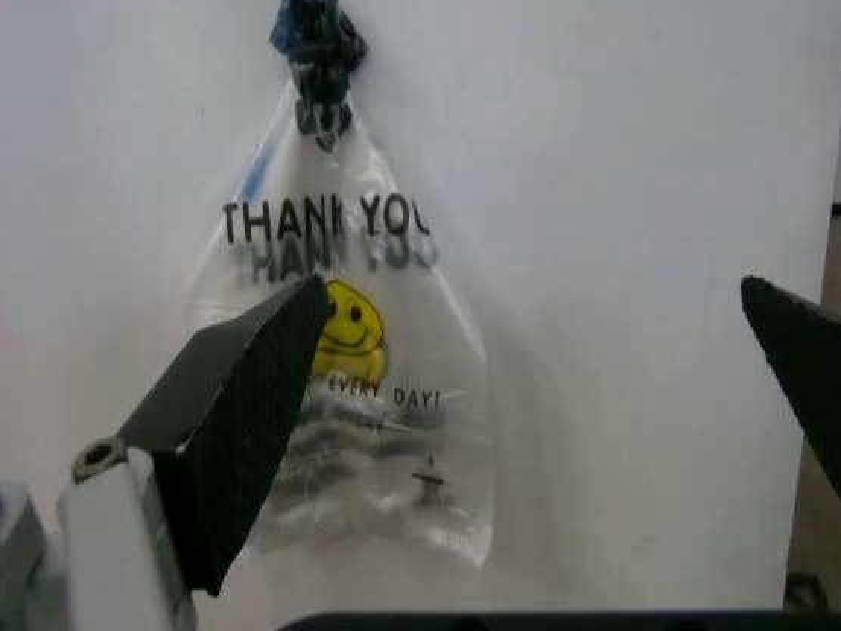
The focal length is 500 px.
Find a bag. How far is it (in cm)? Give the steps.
Pixel: (388, 456)
Endpoints: (191, 290), (434, 227)
Size in pixels = sqrt((434 - 191)^2 + (290 - 227)^2) = 251 px
Actual size ≈ 25.1 cm
Depth = focal length * actual size / size in pixels = 500 * 25.1 / 251 = 50.0 cm
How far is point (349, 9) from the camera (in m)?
0.468
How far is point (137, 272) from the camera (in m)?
0.526
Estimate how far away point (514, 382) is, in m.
0.542
